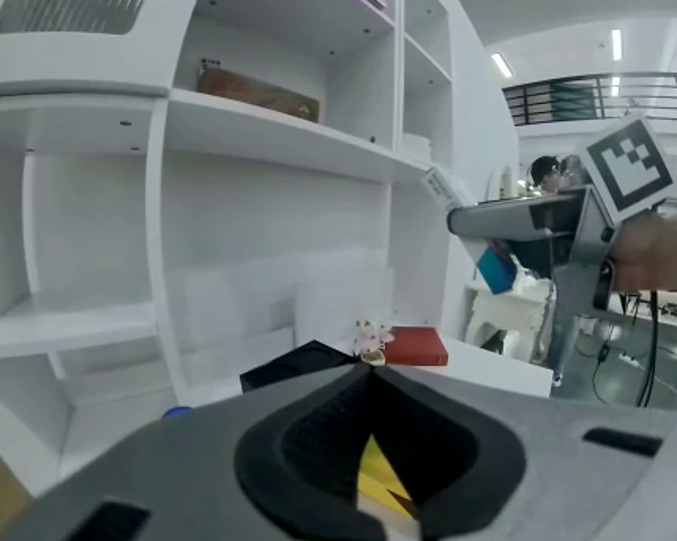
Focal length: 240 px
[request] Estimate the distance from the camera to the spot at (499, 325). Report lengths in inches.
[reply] 47.6 inches
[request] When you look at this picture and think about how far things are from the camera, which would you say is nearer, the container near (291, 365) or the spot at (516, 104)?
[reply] the container near (291, 365)
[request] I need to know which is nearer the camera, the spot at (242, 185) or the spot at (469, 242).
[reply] the spot at (469, 242)
